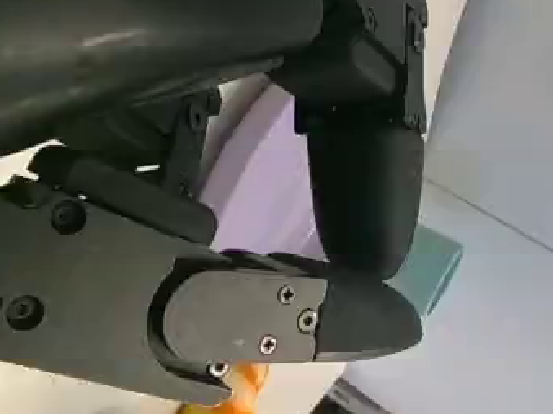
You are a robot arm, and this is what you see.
[INFO] far object pixel x=460, y=388 vs pixel x=545, y=225: pixel x=460, y=388
[INFO] pixel x=526, y=388 distance from viewpoint (centimeters): 71.1
[INFO] straight-line distance pixel x=545, y=225 to pixel x=540, y=374 (centimeters): 19.1
[INFO] range to pixel x=491, y=321 (centimeters): 69.4
[INFO] pixel x=540, y=374 vs pixel x=529, y=167 farther: pixel x=540, y=374
[INFO] real distance pixel x=506, y=357 to pixel x=526, y=388 (centimeters): 4.6
[INFO] range to pixel x=506, y=357 (centimeters): 70.6
